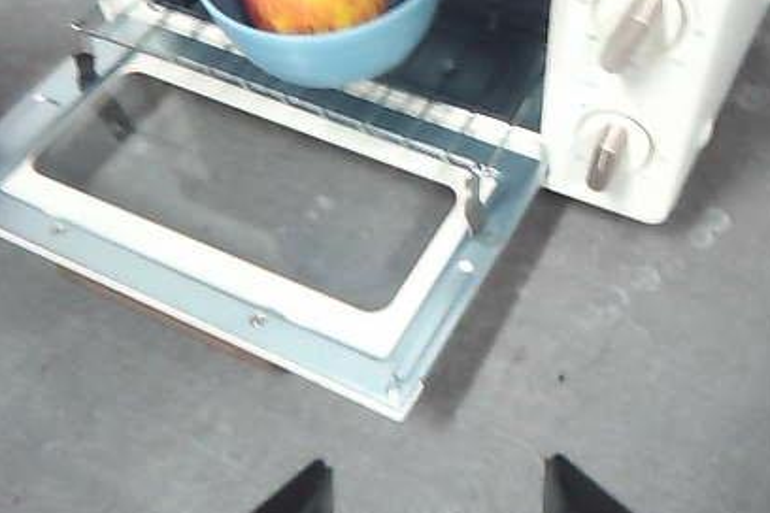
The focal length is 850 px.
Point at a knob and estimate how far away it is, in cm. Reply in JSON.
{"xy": [638, 10], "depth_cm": 32.4}
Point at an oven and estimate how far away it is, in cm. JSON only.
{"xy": [325, 229], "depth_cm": 48.5}
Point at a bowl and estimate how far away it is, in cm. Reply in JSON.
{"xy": [353, 53], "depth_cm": 40.0}
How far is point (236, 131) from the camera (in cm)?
52.9
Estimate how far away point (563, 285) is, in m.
0.455
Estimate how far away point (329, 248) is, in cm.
47.7
